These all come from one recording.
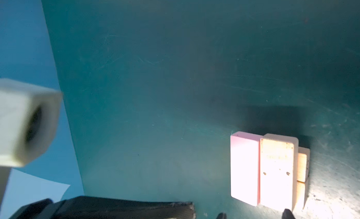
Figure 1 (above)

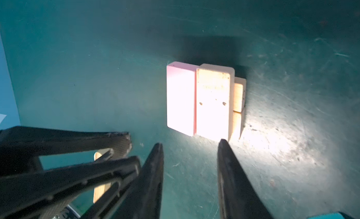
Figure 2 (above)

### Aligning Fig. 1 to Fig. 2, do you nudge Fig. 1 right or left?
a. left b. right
a.

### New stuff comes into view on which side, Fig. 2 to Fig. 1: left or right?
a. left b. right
a.

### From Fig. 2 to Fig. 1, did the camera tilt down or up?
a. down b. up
b.

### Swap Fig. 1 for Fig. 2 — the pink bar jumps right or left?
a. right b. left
b.

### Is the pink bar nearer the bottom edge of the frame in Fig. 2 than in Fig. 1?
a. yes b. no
b.

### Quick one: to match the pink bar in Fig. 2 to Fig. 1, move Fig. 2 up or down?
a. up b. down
b.

